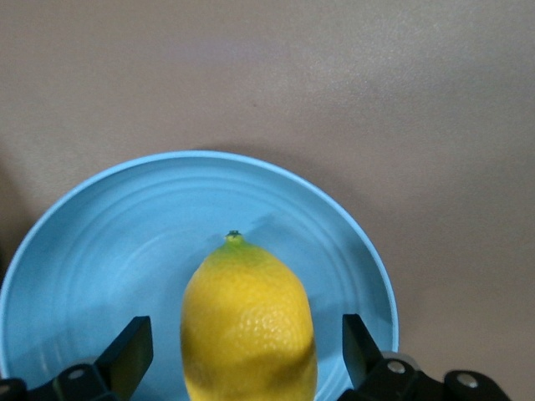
How far are the gripper fingertips from the blue plate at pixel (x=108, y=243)? No need to be exact.

8 cm

you're the gripper. is the yellow lemon less than 6 cm from your fingertips?

yes

